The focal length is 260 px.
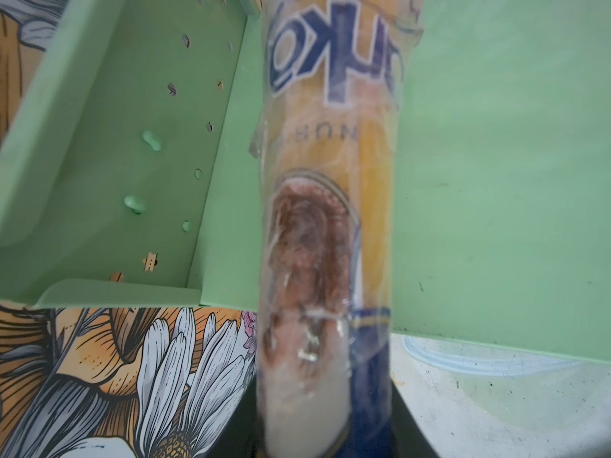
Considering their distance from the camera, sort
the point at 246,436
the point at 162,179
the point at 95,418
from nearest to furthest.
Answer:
the point at 246,436 < the point at 162,179 < the point at 95,418

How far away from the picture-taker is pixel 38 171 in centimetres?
8.0

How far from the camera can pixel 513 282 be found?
0.103 metres

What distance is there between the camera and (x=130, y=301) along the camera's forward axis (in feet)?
0.357

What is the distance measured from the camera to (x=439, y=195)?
12.1 centimetres

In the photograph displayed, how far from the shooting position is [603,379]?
28.3cm

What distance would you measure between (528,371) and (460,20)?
37.2 cm

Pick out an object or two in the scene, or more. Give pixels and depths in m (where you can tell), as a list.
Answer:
- perforated side panel [153,158]: 0.126 m
- held clear bag [320,198]

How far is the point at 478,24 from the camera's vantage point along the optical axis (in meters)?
0.136

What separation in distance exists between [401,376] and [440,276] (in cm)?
29.4

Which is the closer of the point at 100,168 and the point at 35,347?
the point at 100,168

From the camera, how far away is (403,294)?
0.115 meters

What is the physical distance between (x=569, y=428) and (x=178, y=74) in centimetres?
49.1

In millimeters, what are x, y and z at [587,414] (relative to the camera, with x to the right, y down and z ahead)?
(323, 197, 281)

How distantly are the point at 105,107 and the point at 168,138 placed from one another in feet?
0.103

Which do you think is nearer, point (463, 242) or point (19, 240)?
point (19, 240)

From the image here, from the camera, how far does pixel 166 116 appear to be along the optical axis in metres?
0.132

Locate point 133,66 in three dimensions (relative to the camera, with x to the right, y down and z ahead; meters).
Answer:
(-0.074, -0.066, 0.114)
